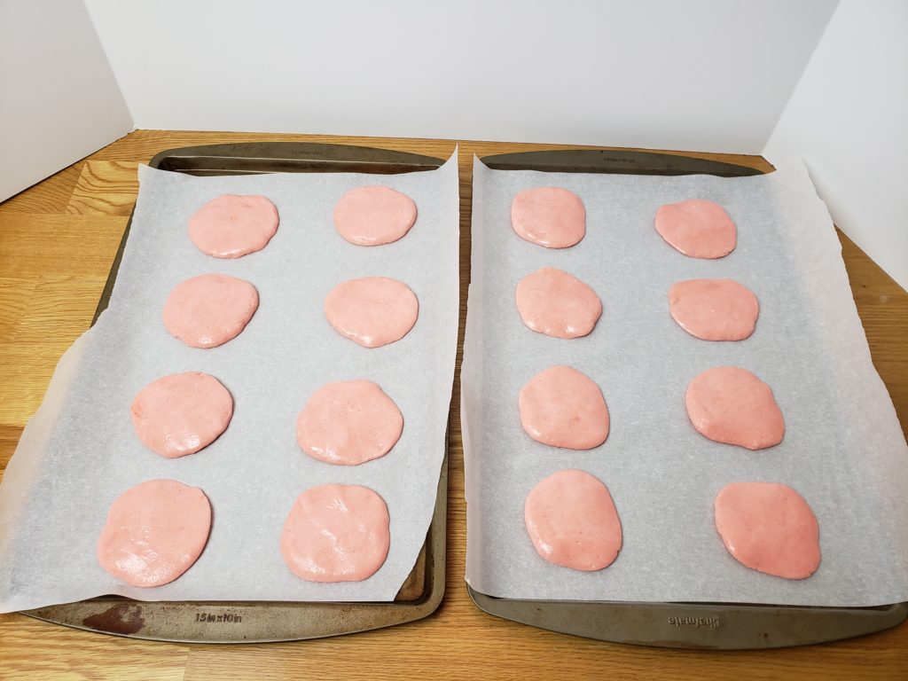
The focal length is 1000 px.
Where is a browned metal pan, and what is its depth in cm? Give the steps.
Pixel: (270, 614)
Opposite edges: (256, 639), (296, 145)
Span in pixels = √((296 - 256)² + (639 - 145)²) = 496 px
Physical span ≈ 35.0 cm
Depth = focal length · physical span / span in pixels = 1000 · 35.0 / 496 = 70.6 cm
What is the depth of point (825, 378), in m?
0.819
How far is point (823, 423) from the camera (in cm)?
79.7
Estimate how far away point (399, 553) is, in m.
0.731
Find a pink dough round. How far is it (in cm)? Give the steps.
Pixel: (154, 532)
Opposite edges: (106, 570), (204, 493)
Span in pixels = √((204 - 106)² + (570 - 493)²) = 125 px
Physical span ≈ 9.1 cm
Depth = focal length · physical span / span in pixels = 1000 · 9.1 / 125 = 72.8 cm
